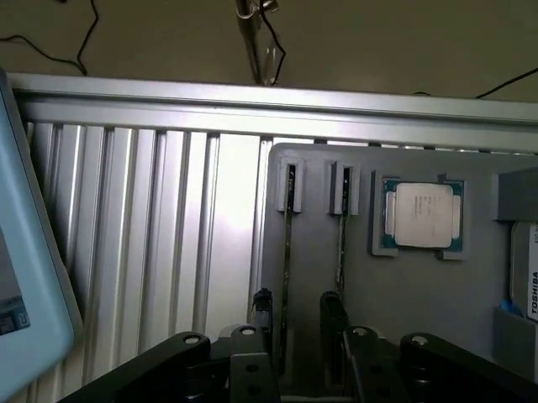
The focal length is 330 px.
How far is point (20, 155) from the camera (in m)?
0.210
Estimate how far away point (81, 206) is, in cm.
24.2
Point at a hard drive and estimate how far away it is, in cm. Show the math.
Position in the image: (524, 280)
Edge pixels: (523, 222), (523, 315)
Size in the image = 315 - 222 = 93 px
Actual size: about 5.8 cm
Depth = focal length * actual size / size in the image = 330 * 5.8 / 93 = 20.6 cm
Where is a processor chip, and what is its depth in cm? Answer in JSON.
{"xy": [423, 215], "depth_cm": 21.6}
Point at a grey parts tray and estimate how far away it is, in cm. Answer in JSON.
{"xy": [319, 251], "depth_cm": 23.1}
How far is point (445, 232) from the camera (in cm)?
21.5
